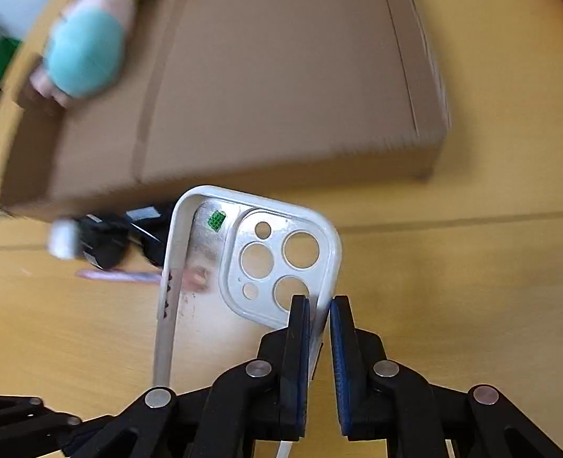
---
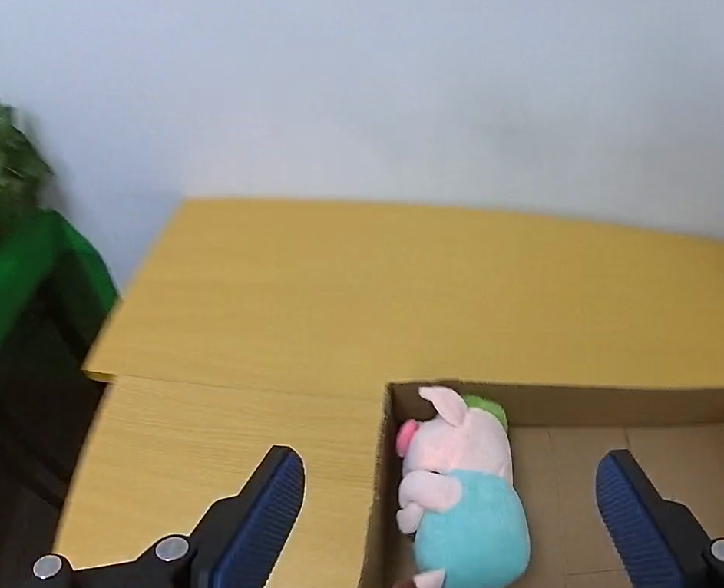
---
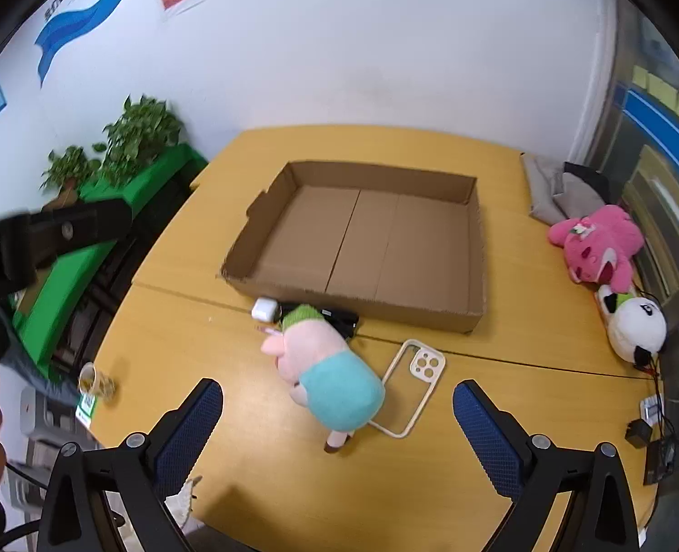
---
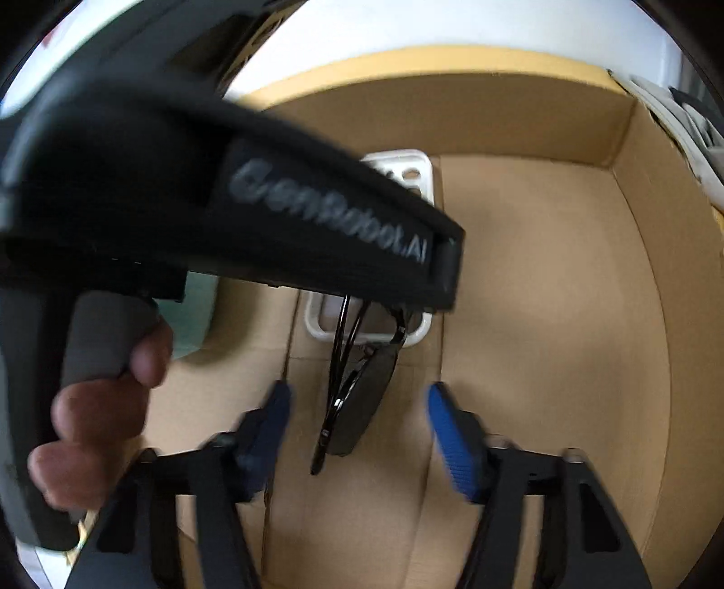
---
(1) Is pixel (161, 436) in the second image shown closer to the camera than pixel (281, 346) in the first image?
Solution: No.
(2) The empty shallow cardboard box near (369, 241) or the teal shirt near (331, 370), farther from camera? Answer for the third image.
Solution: The empty shallow cardboard box.
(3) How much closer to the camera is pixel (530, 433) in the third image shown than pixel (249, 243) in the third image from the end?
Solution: 418mm.
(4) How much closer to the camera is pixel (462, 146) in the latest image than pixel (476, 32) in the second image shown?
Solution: 389mm.
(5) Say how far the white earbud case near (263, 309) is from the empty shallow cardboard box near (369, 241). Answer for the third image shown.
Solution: ~244mm.
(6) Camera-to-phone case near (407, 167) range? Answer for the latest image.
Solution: ~180mm.
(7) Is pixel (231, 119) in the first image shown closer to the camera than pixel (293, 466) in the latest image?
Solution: No.
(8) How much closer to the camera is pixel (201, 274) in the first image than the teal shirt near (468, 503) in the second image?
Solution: 196mm.
